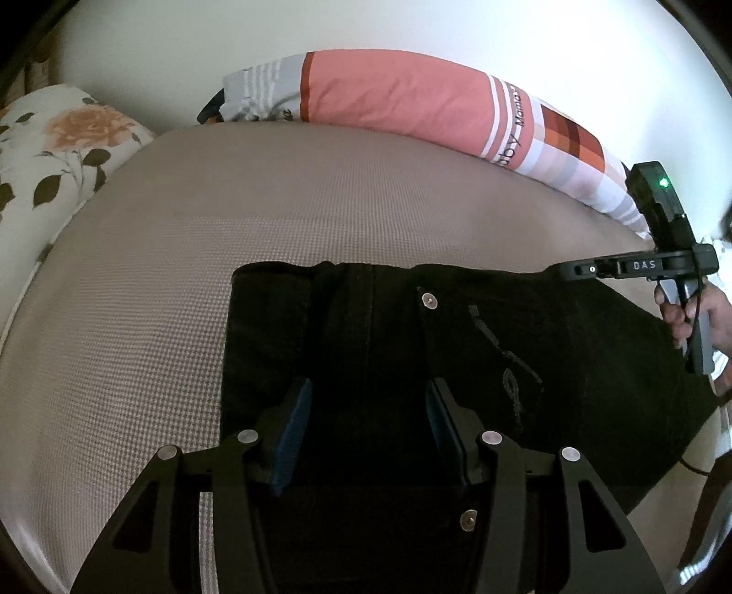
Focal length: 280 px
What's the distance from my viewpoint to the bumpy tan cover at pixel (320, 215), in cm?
22.7
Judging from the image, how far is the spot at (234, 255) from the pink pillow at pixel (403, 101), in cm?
34.1
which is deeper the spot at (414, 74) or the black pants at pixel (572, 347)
spot at (414, 74)
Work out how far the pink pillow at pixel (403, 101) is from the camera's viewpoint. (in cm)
33.1
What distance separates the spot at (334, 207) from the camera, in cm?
23.6
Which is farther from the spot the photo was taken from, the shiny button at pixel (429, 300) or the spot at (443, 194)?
spot at (443, 194)
